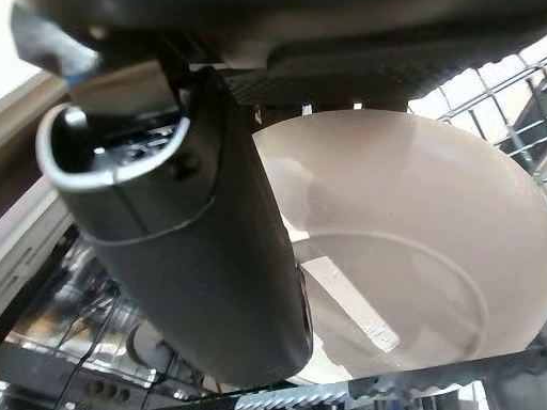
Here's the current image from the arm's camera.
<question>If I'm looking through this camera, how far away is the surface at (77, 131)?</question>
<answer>0.06 metres</answer>
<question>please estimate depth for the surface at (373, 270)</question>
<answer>0.12 metres</answer>
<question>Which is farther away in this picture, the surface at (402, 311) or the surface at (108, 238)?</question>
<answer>The surface at (402, 311)</answer>
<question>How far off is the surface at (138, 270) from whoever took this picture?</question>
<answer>0.07 metres</answer>
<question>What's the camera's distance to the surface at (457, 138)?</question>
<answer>0.11 metres</answer>
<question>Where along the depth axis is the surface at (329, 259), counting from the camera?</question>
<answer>0.12 metres</answer>
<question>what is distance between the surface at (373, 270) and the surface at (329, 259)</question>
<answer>0.02 metres</answer>
